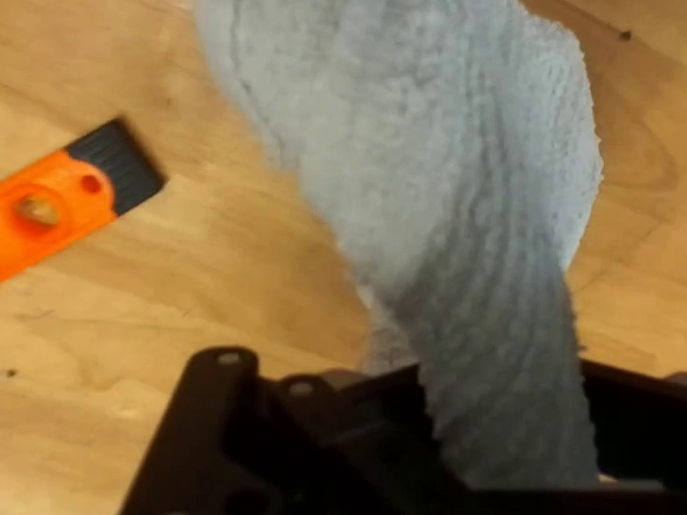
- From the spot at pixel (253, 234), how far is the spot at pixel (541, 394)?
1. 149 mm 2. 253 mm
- 2
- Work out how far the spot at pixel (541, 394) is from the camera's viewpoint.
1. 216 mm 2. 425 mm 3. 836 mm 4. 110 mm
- 4
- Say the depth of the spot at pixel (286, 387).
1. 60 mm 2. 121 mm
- 2
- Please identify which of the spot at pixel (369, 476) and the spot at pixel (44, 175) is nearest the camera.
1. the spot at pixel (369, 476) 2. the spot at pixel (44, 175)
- 1
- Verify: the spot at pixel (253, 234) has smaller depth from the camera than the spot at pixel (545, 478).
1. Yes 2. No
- 2
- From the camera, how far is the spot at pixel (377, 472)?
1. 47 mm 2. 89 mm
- 2
